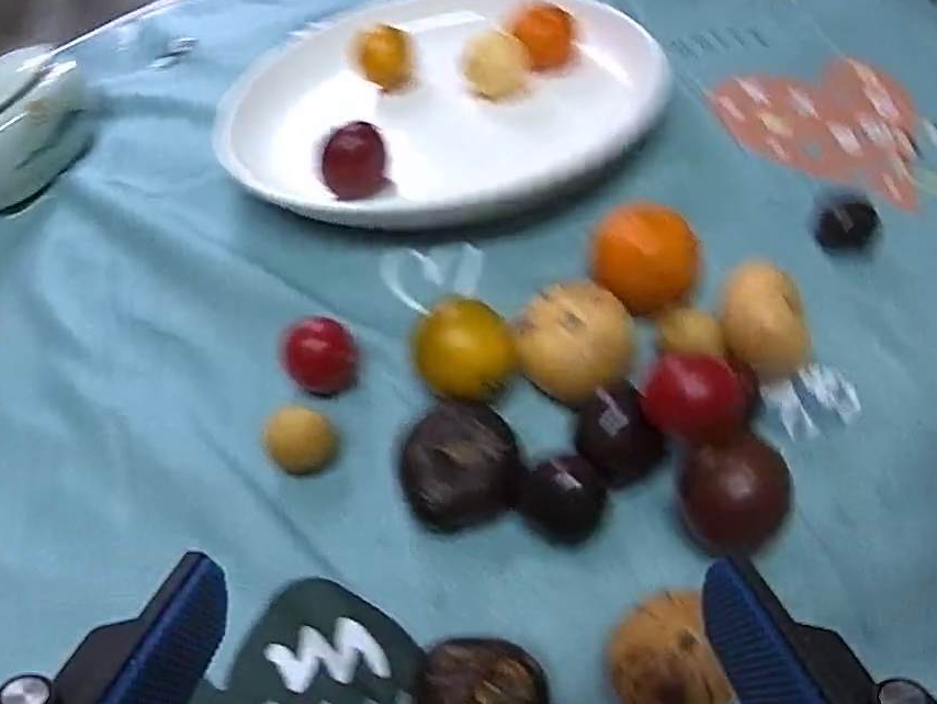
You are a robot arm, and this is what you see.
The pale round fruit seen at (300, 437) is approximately 2.8 cm in width.
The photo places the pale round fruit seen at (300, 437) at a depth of 23.9 cm.
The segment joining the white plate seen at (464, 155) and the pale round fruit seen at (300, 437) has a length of 18.1 cm.
